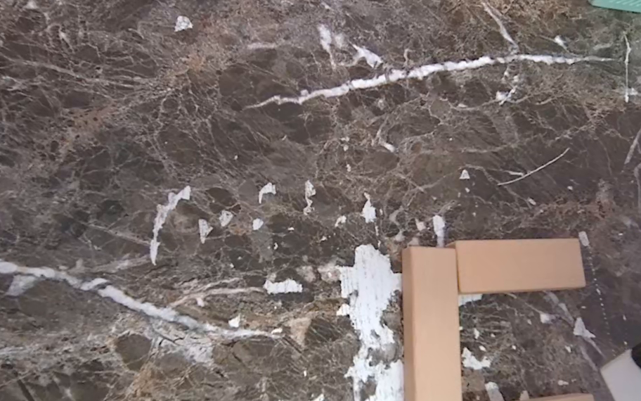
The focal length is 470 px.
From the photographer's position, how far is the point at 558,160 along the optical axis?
0.323 metres

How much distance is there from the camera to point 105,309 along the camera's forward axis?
0.229 m

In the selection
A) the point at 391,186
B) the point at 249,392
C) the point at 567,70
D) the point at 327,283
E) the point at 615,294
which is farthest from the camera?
the point at 567,70

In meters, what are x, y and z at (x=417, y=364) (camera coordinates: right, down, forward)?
(0.052, 0.083, 0.248)

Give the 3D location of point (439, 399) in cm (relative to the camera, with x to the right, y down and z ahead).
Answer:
(6.4, 10.1, 24.6)

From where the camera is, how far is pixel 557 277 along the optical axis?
0.285 metres

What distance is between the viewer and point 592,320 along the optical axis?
0.982 feet

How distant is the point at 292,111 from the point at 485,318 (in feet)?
0.535

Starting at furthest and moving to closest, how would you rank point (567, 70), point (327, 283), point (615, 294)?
point (567, 70), point (615, 294), point (327, 283)

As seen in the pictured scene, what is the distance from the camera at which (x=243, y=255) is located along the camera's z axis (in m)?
0.252

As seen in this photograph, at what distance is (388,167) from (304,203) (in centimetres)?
5.7

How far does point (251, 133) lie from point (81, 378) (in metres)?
0.146

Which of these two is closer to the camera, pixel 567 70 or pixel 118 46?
pixel 118 46

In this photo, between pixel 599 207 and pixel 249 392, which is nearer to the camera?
pixel 249 392

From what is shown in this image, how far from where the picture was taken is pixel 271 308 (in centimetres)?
24.9

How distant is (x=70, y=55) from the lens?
10.07 inches

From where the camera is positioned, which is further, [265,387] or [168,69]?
[168,69]

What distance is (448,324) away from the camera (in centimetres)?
25.9

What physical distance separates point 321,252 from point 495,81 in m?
0.166

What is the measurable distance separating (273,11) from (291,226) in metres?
0.122

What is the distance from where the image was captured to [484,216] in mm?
298

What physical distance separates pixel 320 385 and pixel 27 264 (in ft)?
0.507

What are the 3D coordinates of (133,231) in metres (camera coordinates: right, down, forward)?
(-0.095, 0.016, 0.242)
